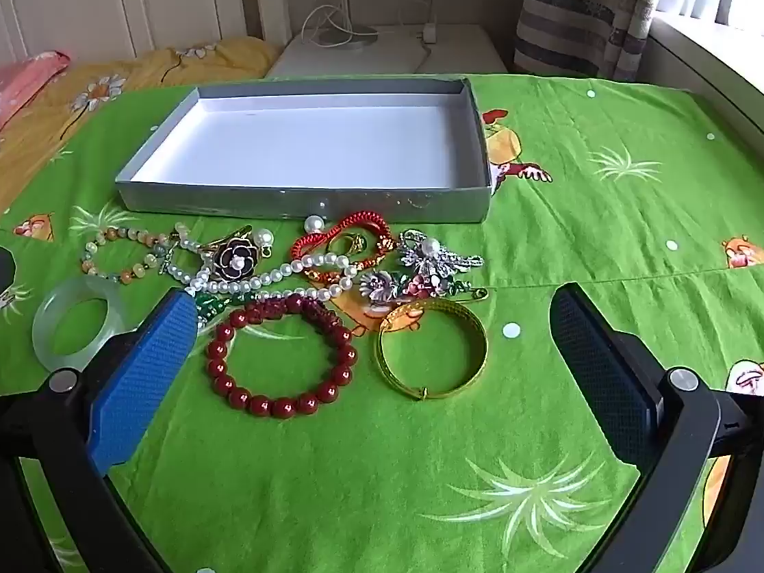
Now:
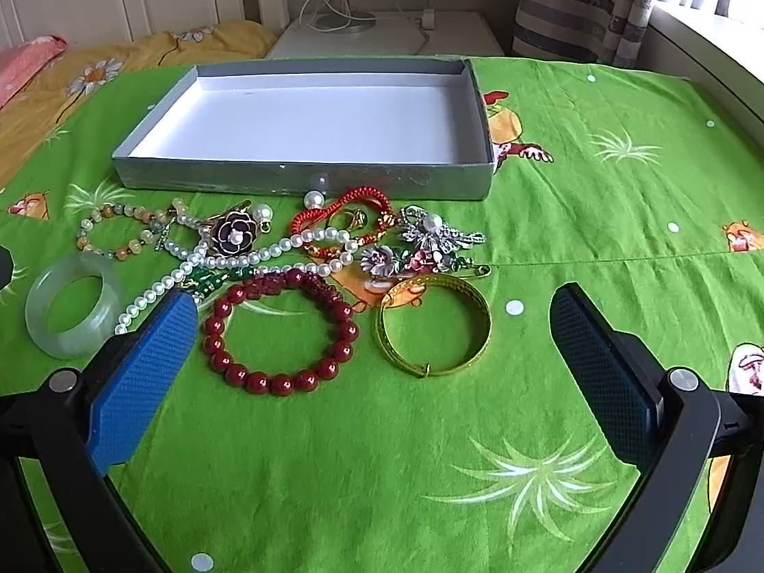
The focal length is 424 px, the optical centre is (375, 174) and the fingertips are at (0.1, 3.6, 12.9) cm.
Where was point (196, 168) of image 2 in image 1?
[199, 192]
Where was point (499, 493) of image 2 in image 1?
[494, 512]
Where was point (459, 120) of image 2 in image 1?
[457, 142]
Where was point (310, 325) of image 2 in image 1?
[311, 349]
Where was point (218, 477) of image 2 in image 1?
[221, 494]
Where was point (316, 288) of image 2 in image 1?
[316, 313]
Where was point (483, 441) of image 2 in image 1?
[479, 462]
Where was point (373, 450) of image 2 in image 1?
[371, 469]
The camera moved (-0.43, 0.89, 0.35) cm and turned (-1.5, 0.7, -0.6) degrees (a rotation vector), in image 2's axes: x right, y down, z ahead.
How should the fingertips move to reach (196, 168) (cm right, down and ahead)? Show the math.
Same point in image 1: (199, 192)
Lens distortion: too large to triangulate
Depth by eye: about 29.1 cm
Right of the camera: about -13.1 cm
Down from the camera: about -0.5 cm
Offset = (right, down, depth) - fingertips = (-13.1, -0.5, 29.1) - (0.1, 3.6, 12.9) = (-13.2, -4.1, 16.2) cm
Between the fingers? no
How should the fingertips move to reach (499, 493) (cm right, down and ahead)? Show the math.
Same point in image 1: (494, 512)
Lens distortion: noticeable, but triangulation still works here
Corrected for the turn = (494, 512) rotated by (1.5, -0.7, 0.6) degrees = (483, 494)
Shift in x = 483 - 499 = -16 px
Pixels from centre = 483 - 375 = 108 px
Depth = (focal length * move right - pixels from centre * move ahead) / shift = (424 * (-0.43) - 108 * 0.35) / (-16) = (-182.32 - 37.8) / (-16) = -220.12 / (-16) = 13.8 cm
Right of the camera: about 5.3 cm
Down from the camera: about 13.7 cm
Offset = (right, down, depth) - fingertips = (5.3, 13.7, 13.8) - (0.1, 3.6, 12.9) = (5.2, 10.1, 0.9) cm
Between the fingers? no
